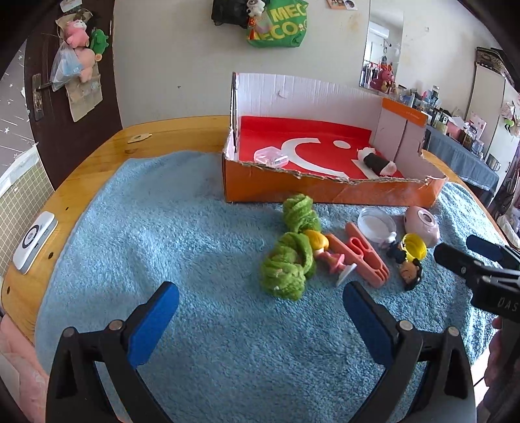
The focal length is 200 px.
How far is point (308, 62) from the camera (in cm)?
80.4
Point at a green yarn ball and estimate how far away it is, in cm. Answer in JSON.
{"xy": [289, 263], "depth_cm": 11.4}
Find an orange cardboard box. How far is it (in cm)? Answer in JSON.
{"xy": [396, 127], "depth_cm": 23.3}
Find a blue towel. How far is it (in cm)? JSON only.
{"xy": [239, 353], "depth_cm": 9.6}
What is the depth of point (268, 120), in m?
0.315
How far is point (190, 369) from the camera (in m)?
0.086
